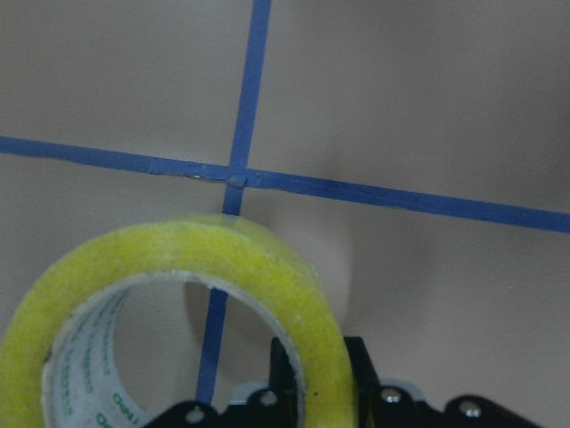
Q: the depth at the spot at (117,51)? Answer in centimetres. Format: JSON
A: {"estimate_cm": 23.7}
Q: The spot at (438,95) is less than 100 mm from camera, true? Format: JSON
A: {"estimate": false}
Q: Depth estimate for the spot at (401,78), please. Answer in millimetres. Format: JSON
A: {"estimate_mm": 222}
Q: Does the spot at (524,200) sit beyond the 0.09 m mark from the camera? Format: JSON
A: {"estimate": true}
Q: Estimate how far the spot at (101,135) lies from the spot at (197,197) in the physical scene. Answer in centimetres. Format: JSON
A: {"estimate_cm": 6.7}
